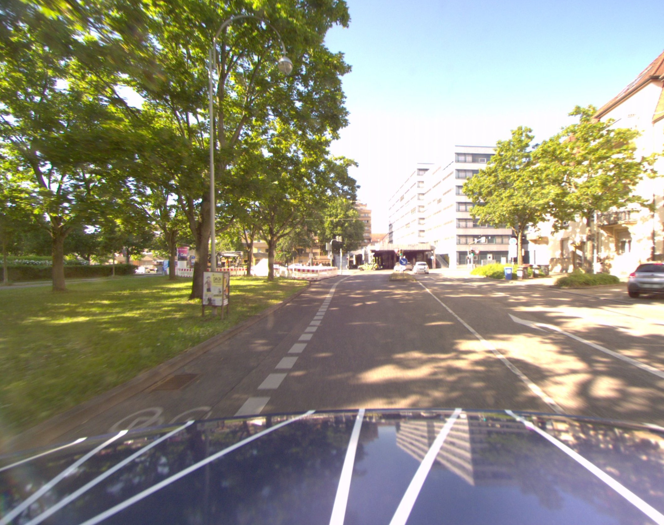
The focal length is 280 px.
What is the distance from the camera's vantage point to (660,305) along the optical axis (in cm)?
916

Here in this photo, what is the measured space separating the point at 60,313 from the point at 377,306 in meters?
10.8

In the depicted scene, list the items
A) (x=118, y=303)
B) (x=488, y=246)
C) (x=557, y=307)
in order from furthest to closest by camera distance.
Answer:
(x=488, y=246)
(x=118, y=303)
(x=557, y=307)

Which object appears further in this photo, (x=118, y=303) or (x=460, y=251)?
(x=460, y=251)

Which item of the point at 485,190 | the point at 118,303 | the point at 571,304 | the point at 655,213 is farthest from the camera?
the point at 485,190

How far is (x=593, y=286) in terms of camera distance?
1446 cm

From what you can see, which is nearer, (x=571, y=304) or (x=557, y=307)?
(x=557, y=307)

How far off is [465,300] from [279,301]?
775 centimetres

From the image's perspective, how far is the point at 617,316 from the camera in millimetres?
7660

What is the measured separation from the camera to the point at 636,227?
1893 centimetres

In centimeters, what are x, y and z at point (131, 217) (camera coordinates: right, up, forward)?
(-475, 108, 748)

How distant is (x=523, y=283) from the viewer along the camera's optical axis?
60.9 feet

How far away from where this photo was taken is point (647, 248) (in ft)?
59.6

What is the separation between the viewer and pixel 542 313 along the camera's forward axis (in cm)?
847

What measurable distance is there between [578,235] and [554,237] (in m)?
4.43

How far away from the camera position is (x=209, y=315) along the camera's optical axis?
922 centimetres

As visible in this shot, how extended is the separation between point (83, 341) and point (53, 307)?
784cm

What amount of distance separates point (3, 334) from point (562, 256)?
3945cm

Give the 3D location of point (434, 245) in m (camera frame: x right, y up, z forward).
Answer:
(25.01, 4.05, 66.68)

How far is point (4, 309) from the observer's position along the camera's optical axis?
11.6 metres

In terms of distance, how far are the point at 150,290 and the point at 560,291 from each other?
77.3 feet

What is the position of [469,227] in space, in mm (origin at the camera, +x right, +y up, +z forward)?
(31982, 7947, 62494)

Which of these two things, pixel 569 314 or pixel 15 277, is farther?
pixel 15 277
